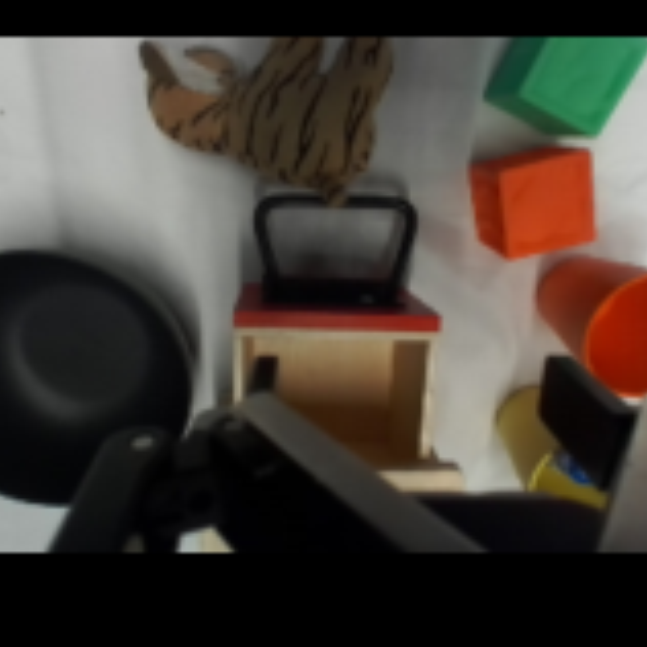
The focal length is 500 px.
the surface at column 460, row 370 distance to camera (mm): 396
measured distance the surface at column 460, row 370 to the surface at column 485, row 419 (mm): 52
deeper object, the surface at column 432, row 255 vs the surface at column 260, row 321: surface at column 432, row 255
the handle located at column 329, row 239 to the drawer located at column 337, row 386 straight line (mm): 116
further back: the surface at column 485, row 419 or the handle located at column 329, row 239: surface at column 485, row 419
